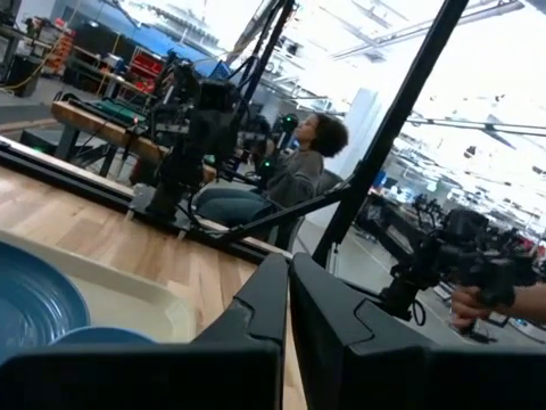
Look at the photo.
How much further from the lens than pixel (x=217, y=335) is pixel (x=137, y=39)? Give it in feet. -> 15.1
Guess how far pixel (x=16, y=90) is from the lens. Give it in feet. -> 15.2
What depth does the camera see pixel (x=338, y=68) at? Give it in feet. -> 16.7
